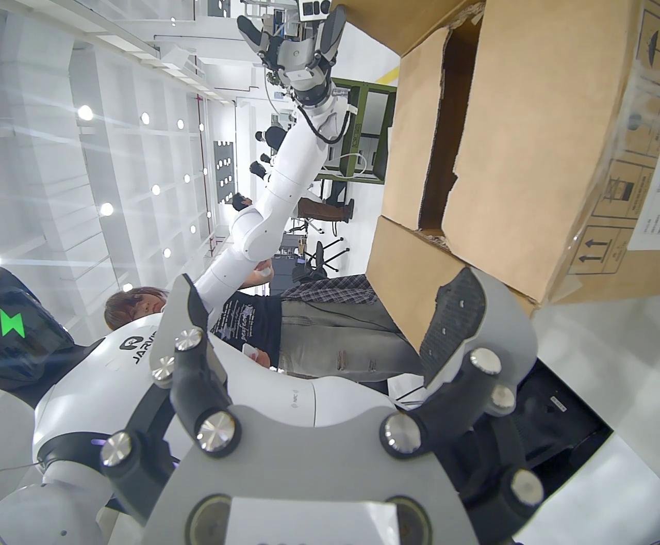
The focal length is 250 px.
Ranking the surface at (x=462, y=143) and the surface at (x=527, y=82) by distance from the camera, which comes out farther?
The surface at (x=462, y=143).

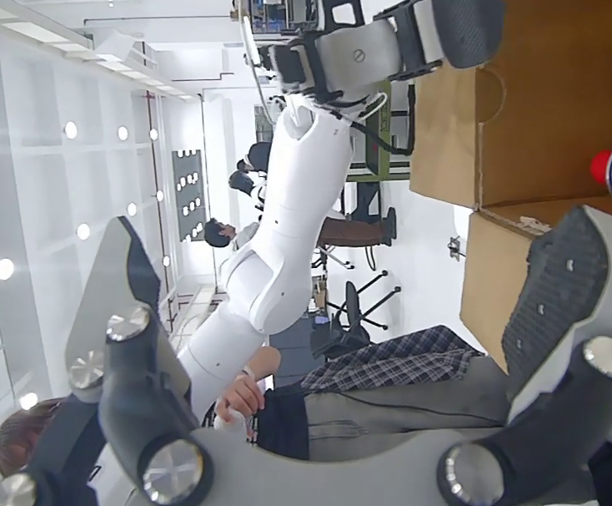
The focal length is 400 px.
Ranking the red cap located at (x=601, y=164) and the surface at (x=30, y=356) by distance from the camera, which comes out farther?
The surface at (x=30, y=356).

